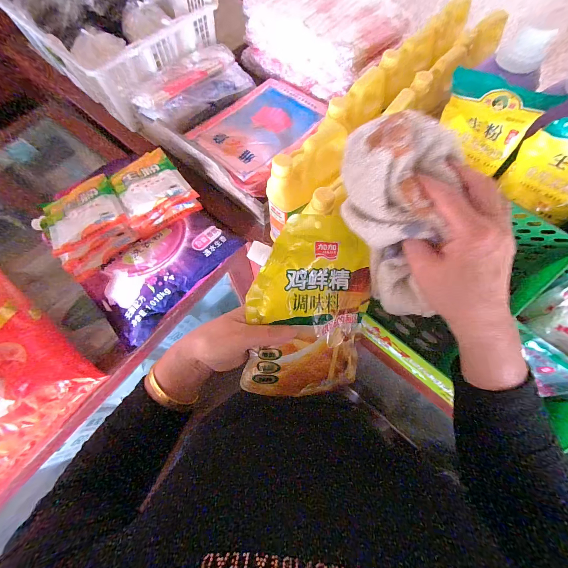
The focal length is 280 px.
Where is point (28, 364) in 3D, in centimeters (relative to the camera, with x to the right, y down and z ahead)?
(-38.9, 12.2, 42.0)

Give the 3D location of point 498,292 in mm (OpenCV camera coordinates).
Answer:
(180, 7, 231)

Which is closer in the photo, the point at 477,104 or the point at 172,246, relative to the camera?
the point at 477,104

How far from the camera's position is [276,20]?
62.2 cm

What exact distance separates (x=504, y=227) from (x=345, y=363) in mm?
208

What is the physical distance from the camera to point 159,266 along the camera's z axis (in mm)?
500

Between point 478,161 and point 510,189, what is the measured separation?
0.061 metres

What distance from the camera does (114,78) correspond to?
56.6 cm

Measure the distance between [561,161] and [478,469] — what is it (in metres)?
0.406

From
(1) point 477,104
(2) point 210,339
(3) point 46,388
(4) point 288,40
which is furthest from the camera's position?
(4) point 288,40

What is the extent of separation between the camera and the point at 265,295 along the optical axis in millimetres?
291

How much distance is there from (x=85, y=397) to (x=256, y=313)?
405 millimetres

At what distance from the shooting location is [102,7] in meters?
0.671

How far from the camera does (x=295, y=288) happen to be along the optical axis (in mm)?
289

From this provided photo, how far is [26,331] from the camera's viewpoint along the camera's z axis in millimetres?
450

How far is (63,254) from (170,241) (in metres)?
0.180

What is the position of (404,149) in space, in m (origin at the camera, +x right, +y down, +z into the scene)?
(0.105, -0.118, 0.241)

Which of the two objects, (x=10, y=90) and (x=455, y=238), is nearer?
(x=455, y=238)

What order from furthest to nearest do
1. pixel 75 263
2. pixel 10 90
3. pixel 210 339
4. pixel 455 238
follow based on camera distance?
pixel 10 90, pixel 75 263, pixel 210 339, pixel 455 238

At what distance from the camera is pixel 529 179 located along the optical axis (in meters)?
0.385

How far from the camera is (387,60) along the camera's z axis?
0.464 m

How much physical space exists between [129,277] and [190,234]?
132mm

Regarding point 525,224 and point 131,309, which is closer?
point 525,224
